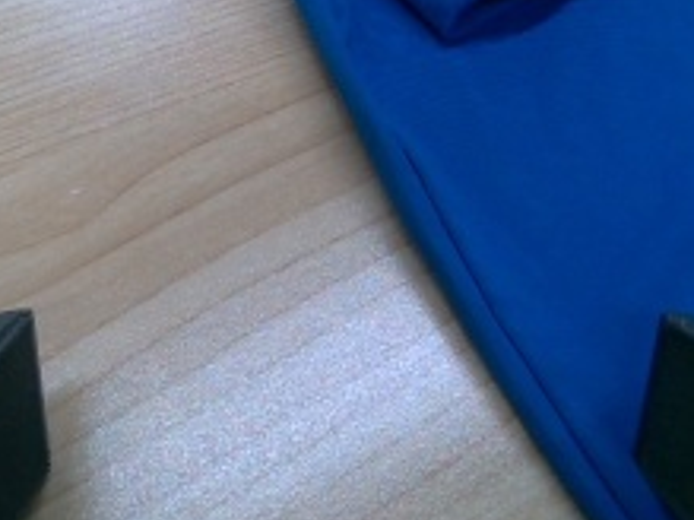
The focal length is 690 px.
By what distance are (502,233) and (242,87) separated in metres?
0.06

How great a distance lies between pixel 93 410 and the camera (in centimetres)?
9.9

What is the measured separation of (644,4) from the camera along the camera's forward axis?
0.15 metres

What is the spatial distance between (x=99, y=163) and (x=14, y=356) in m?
0.05

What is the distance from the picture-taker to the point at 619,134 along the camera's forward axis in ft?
0.44

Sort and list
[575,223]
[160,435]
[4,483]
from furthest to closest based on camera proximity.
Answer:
[575,223] → [160,435] → [4,483]

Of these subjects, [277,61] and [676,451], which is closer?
[676,451]

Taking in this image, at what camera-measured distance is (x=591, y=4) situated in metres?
0.15

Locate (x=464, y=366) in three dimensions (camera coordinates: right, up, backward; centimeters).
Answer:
(1.8, -1.7, -10.8)

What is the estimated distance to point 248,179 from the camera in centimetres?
12.3

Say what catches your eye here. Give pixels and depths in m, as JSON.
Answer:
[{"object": "shirt", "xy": [692, 128], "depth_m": 0.137}]

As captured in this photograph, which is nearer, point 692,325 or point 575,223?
point 692,325

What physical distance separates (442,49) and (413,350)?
0.07m

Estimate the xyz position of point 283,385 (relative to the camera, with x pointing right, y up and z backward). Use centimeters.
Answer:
(-1.0, -1.9, -10.3)

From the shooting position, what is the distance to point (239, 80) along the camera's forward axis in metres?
0.14

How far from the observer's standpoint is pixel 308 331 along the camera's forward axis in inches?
4.27

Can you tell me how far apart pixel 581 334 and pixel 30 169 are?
99mm

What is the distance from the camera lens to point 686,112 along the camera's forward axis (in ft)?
0.46
